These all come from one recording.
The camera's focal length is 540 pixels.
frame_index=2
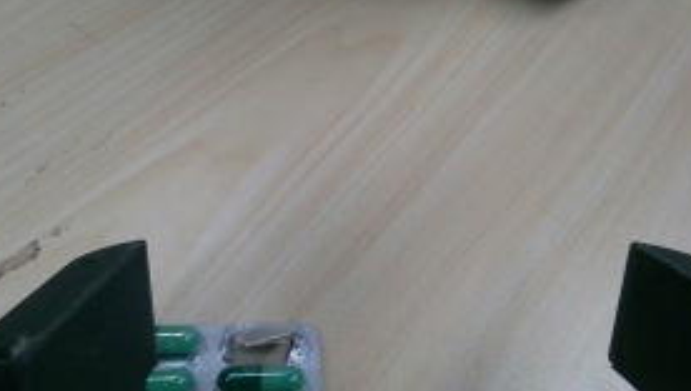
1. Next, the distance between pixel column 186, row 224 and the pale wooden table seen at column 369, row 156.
2.5 inches
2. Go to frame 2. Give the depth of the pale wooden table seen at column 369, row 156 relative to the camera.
7.2 inches
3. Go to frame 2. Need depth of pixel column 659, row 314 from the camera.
3.4 inches
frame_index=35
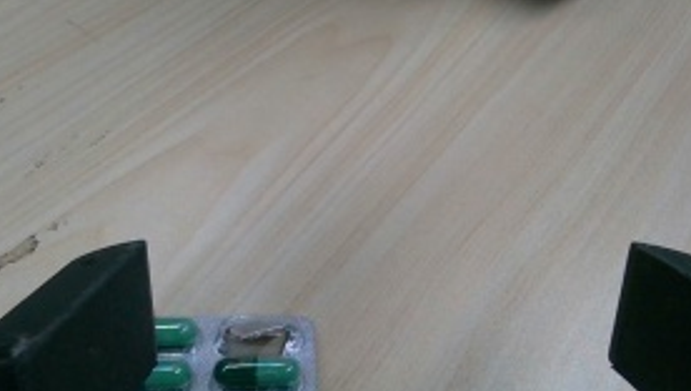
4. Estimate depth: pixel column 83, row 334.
2.8 inches
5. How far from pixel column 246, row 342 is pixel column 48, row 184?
3.3 inches
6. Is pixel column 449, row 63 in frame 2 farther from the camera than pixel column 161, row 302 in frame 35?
yep
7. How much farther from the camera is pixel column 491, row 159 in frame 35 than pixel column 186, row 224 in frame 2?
1.1 inches
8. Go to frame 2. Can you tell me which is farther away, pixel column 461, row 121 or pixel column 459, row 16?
pixel column 459, row 16
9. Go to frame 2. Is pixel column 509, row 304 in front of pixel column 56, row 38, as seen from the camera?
yep
